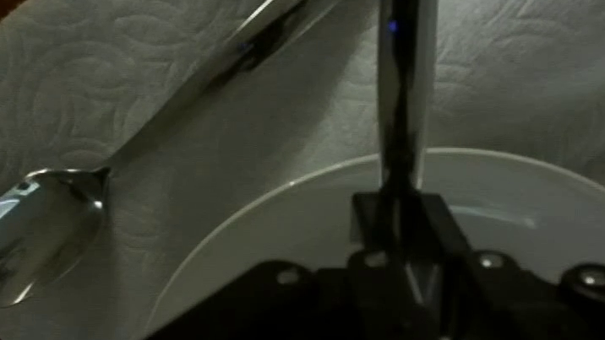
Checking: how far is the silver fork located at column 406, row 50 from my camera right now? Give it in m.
0.150 m.
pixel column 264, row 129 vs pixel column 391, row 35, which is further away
Pixel column 264, row 129 is further.
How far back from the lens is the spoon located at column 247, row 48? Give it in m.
Roughly 0.212 m.
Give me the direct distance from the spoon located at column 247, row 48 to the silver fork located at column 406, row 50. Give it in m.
~0.077 m
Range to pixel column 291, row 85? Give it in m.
Somewhere near 0.218 m.
